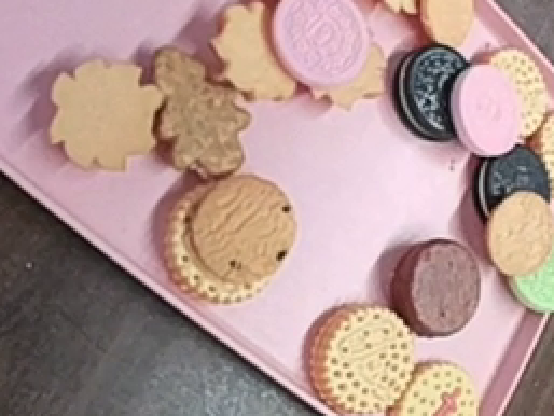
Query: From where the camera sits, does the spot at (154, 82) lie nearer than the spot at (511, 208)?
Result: Yes
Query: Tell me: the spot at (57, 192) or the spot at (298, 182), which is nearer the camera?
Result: The spot at (57, 192)
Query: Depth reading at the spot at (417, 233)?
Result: About 13.2 in
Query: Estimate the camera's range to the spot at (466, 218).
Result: About 13.8 in
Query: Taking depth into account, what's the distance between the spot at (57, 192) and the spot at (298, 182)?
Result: About 4.0 in
